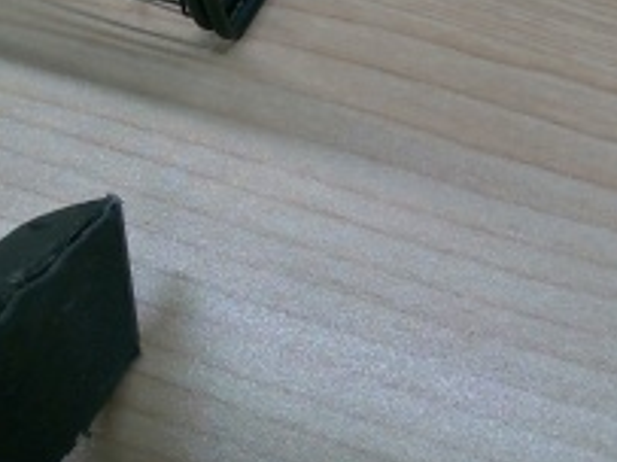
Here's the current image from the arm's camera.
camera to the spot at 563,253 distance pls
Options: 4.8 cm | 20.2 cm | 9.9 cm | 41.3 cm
9.9 cm
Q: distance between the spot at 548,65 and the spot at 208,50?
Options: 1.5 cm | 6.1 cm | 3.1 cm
6.1 cm
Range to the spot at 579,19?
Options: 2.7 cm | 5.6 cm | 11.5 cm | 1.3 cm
11.5 cm
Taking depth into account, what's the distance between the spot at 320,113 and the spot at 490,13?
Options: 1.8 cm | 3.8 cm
3.8 cm
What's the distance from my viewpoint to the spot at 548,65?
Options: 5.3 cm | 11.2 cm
11.2 cm
